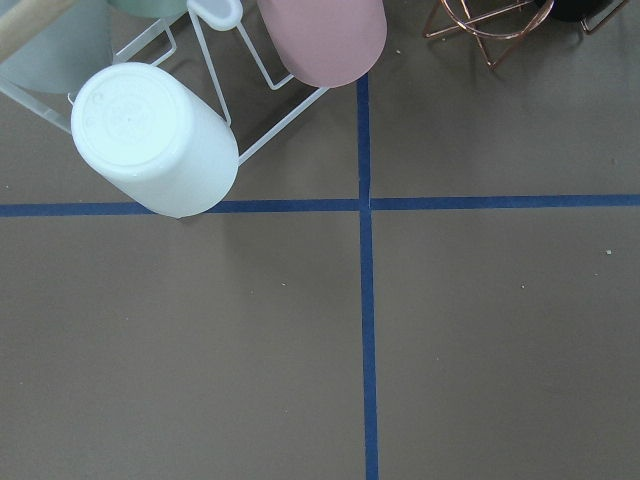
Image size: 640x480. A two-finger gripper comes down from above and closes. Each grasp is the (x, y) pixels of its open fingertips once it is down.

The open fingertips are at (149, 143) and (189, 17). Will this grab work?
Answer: No

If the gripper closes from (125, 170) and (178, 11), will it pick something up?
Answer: No

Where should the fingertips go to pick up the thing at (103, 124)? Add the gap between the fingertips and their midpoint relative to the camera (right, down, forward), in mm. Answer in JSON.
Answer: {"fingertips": [[110, 203], [208, 85]], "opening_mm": 80, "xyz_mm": [-84, -52, 243]}

